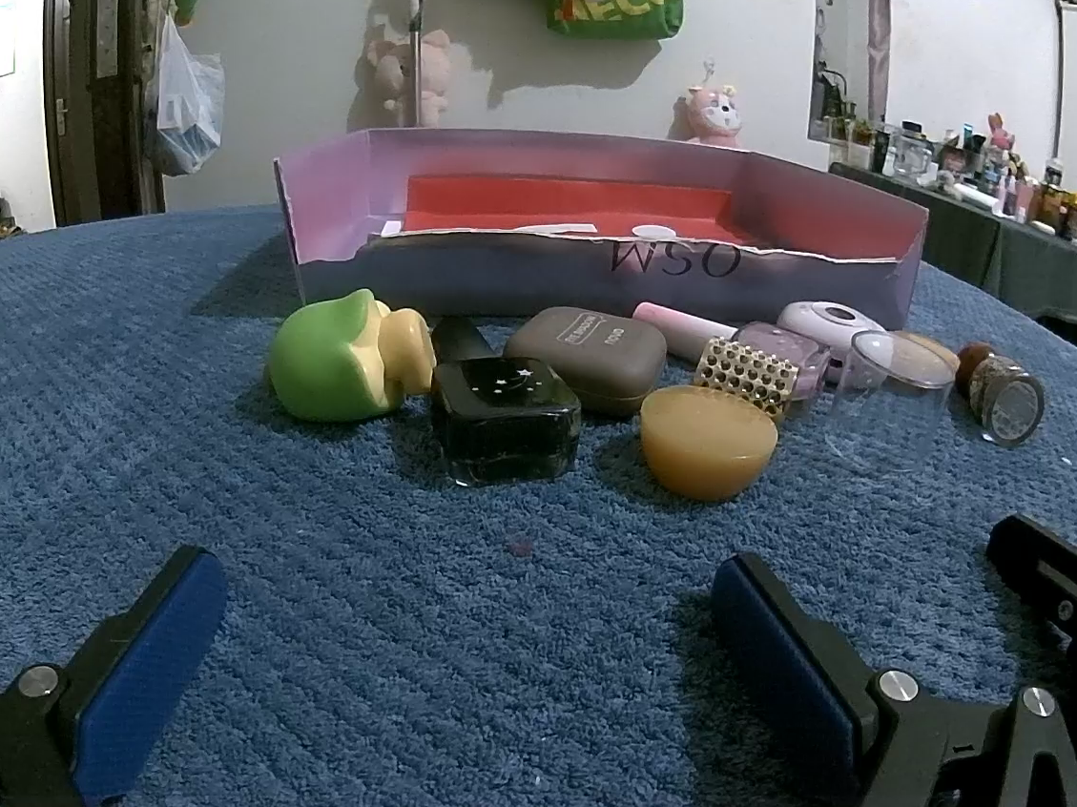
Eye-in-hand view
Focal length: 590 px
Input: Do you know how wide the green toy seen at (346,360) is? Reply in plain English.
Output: The breadth of the green toy seen at (346,360) is about 4.8 centimeters.
